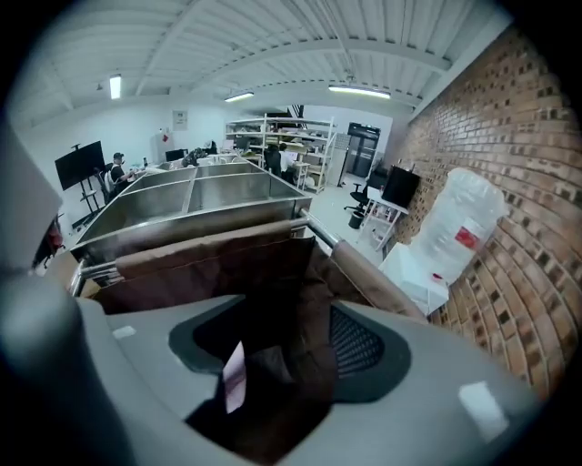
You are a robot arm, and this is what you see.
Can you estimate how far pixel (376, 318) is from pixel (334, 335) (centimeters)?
The distance is about 5 centimeters.
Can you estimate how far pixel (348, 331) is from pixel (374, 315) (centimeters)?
The distance is about 2 centimeters.
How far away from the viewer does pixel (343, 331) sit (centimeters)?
It's 8 centimeters away.
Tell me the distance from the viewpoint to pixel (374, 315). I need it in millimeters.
Approximately 66 millimeters.
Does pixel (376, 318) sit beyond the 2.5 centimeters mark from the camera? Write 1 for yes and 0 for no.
1
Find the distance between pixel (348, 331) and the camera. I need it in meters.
The camera is 0.08 meters from pixel (348, 331).
